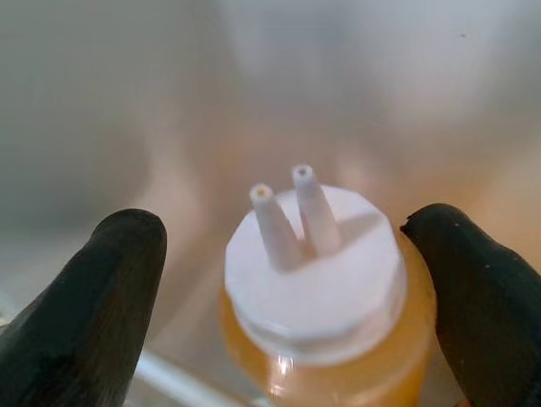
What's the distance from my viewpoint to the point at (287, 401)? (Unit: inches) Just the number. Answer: 3
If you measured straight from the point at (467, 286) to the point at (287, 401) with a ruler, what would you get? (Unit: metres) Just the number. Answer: 0.04
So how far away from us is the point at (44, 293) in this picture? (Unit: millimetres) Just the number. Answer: 63
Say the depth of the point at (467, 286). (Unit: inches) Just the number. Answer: 3
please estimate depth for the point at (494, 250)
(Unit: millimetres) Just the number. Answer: 72
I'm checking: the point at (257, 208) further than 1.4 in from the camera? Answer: yes
